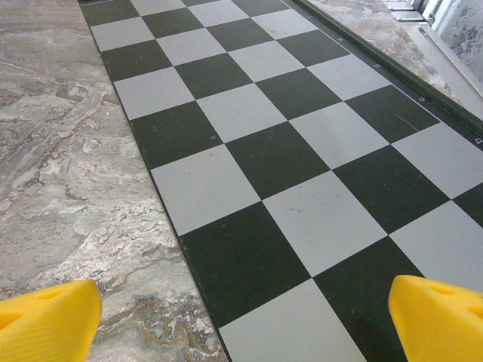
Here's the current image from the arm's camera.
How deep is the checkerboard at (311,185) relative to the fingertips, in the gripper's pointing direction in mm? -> approx. 56 mm
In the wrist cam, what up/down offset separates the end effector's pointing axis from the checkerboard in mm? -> 11 mm up
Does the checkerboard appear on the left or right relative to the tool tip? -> right
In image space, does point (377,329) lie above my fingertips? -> no
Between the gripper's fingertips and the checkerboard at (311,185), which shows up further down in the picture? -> the gripper's fingertips
